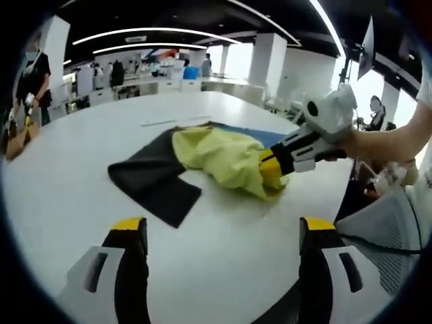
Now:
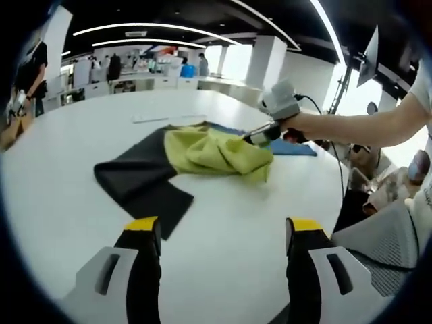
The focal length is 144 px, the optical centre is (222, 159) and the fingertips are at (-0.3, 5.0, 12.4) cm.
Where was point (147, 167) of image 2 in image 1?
[158, 165]
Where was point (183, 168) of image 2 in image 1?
[191, 165]
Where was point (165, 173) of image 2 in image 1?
[174, 170]
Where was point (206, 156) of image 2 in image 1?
[212, 154]
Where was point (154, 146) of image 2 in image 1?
[163, 146]
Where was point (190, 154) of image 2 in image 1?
[196, 152]
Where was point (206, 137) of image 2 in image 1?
[211, 136]
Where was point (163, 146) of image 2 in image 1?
[172, 146]
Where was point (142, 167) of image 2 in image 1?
[153, 165]
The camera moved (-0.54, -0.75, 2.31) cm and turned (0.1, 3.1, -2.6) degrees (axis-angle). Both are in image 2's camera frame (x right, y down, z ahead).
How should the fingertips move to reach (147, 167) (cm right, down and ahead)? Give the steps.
Match in image 1: (158, 165)
Lens distortion: small
With the camera's turn undone = (158, 165) rotated by (-0.1, -3.1, 2.6) degrees = (148, 162)
Shift in y = 162 - 167 = -5 px, too small to triangulate
Depth by eye ≈ 24.8 cm
Right of the camera ≈ -14.2 cm
Down from the camera ≈ 1.4 cm
Offset = (right, down, depth) - fingertips = (-14.2, 1.4, 24.8) - (-0.3, 5.0, 12.4) = (-13.9, -3.6, 12.4) cm
If I closed now, would that point be between the fingertips? no
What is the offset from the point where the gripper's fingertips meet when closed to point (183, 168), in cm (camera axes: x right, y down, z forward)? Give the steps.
Match in image 1: (191, 165)
Lens distortion: small
With the camera's turn undone = (191, 165) rotated by (-0.1, -3.1, 2.6) degrees = (182, 164)
Shift in y = 164 - 168 = -4 px, too small to triangulate
Depth by eye ≈ 27.1 cm
Right of the camera ≈ -7.5 cm
Down from the camera ≈ 1.7 cm
Offset = (right, down, depth) - fingertips = (-7.5, 1.7, 27.1) - (-0.3, 5.0, 12.4) = (-7.2, -3.3, 14.7) cm
If I closed now, would that point be between the fingertips? no
